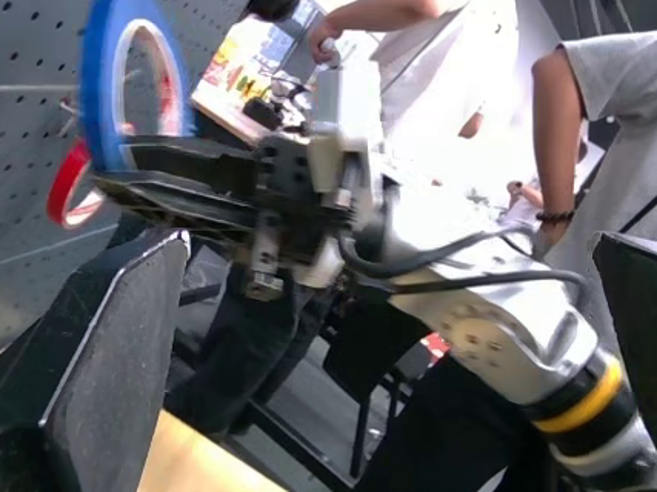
- What is the distance between the spot at (x=356, y=162) and the spot at (x=560, y=60), measured point to point, in inches? No need to be exact.
= 31
- How far does the camera sit from the spot at (x=560, y=60), in inches? No need to be exact.
= 36
- ok so the spot at (x=419, y=299) and the spot at (x=410, y=466), which one is further away from the camera in this shot
= spot at (x=410, y=466)
